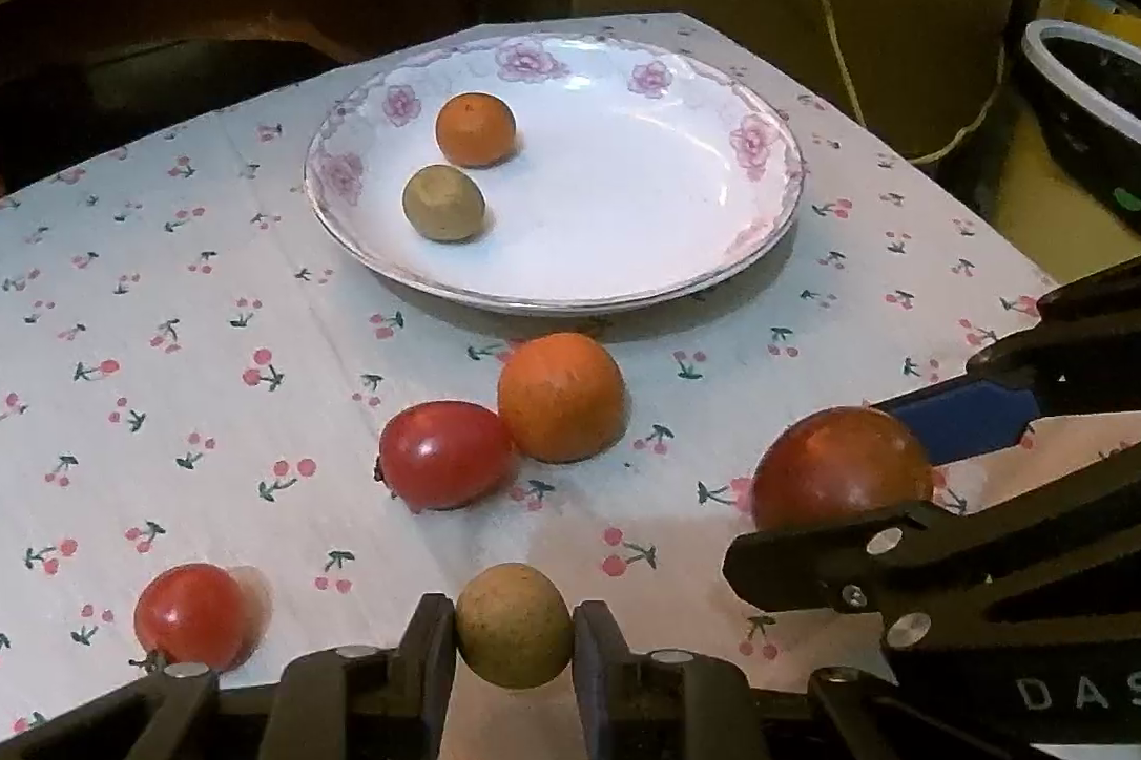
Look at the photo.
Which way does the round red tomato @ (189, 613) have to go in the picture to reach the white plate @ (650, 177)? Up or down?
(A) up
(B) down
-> (A) up
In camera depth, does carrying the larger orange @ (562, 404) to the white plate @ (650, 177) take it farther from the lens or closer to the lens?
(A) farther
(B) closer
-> (A) farther
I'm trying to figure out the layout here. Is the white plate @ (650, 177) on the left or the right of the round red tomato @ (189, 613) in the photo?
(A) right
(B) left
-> (A) right
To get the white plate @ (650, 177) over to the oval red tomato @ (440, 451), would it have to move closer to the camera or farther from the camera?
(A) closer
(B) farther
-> (A) closer
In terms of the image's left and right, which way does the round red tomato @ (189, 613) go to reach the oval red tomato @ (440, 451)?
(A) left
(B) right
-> (B) right
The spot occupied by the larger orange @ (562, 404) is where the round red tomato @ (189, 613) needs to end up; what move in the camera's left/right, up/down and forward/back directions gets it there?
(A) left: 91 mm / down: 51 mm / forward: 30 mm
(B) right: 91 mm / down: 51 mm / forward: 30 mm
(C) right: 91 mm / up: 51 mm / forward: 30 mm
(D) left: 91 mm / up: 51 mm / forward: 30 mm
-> (C) right: 91 mm / up: 51 mm / forward: 30 mm
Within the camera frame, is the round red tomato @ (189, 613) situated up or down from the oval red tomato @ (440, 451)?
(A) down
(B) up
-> (A) down
